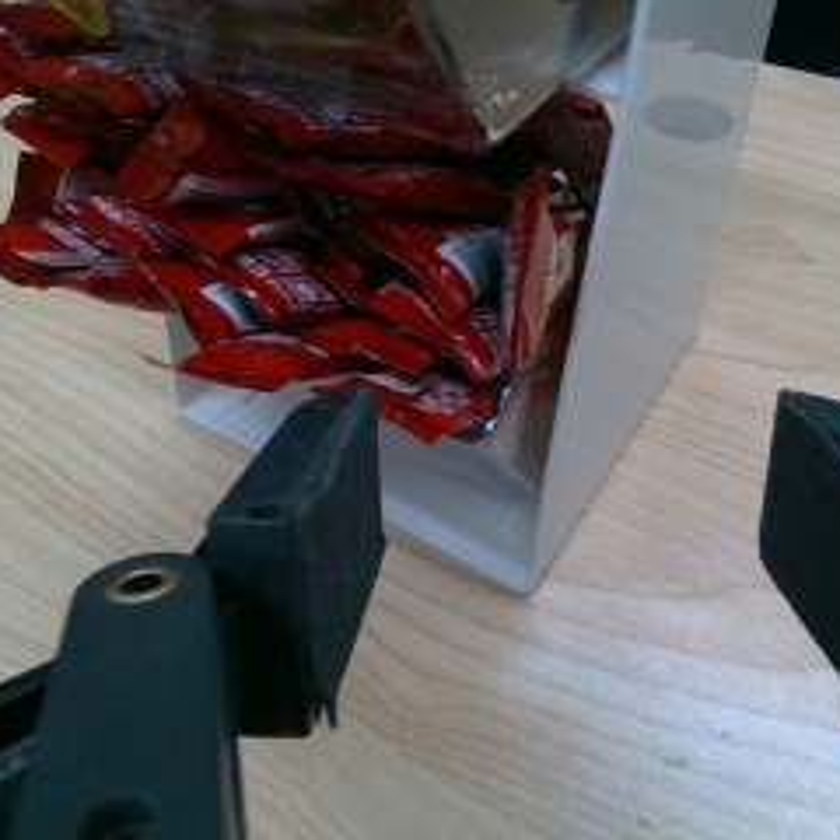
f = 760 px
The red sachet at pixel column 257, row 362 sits 14.0 cm from the camera.
